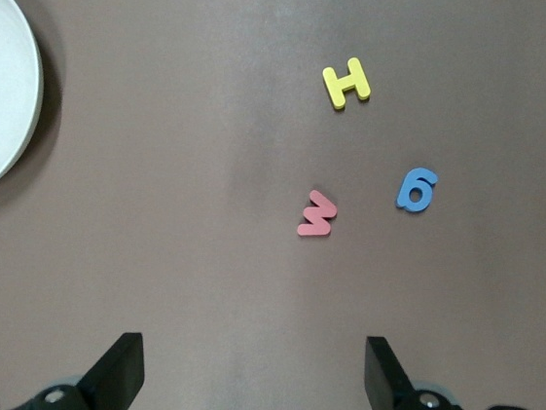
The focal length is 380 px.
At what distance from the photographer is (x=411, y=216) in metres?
0.289

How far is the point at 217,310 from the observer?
29.9cm

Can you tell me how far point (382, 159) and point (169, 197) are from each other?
0.565 ft

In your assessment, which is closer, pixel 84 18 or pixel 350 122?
pixel 350 122

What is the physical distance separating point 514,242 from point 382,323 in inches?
4.65

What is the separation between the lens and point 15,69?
0.311m

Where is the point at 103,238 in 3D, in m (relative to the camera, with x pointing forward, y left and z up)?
(0.310, 0.139, -0.027)

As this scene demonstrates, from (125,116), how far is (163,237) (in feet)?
0.343

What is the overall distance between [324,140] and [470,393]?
224 millimetres

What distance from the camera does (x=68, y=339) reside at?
30.9cm

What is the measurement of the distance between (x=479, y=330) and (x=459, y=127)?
0.156m

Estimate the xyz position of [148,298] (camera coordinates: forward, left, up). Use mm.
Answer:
(304, 101, -76)

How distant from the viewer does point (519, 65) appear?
287mm

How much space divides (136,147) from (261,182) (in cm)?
10.7

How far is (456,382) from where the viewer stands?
0.921 ft

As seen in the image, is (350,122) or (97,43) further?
(97,43)

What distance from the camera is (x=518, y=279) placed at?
0.280 metres

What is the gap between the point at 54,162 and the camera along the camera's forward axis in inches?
12.43

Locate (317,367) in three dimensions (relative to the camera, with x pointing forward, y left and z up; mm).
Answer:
(290, -35, -127)

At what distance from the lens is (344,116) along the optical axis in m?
0.297
